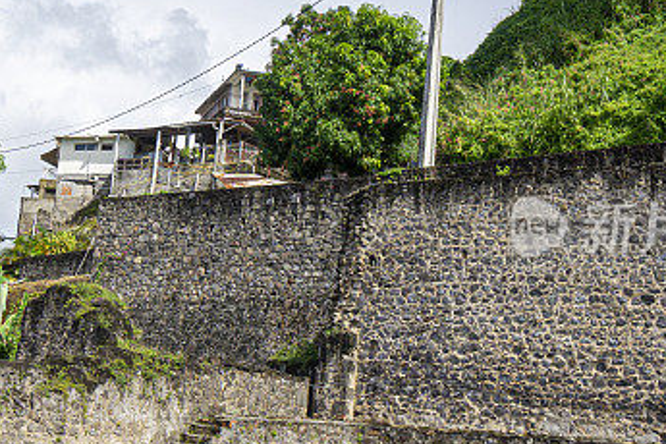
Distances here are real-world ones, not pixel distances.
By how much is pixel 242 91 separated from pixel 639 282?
1284 inches

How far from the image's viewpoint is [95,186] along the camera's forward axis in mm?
42820

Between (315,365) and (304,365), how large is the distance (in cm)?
42

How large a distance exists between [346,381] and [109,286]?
6.51 meters

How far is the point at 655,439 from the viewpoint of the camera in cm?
1536

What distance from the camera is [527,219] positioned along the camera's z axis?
1706 centimetres

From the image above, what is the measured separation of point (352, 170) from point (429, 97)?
6.93 m

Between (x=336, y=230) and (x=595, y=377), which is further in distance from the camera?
(x=336, y=230)

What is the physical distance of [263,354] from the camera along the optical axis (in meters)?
19.7

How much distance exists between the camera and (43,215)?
128 ft

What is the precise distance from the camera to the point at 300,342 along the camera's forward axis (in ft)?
63.1

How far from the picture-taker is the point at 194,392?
51.7ft

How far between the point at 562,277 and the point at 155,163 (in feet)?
79.9

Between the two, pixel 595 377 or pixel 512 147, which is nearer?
pixel 595 377

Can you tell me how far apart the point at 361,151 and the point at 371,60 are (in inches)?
88.0

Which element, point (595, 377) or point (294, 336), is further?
point (294, 336)

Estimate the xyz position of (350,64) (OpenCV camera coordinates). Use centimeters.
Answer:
(38, -382, 2657)

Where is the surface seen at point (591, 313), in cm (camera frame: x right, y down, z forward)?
(365, 132, 1624)

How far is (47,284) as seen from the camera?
2533cm

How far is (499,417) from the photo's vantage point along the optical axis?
1679 centimetres

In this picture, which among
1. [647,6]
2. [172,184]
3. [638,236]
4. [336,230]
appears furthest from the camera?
[172,184]

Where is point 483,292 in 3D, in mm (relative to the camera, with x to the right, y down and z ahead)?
(2287, 1095, 17291)

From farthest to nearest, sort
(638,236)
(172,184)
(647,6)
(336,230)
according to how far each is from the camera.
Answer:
(172,184) → (647,6) → (336,230) → (638,236)
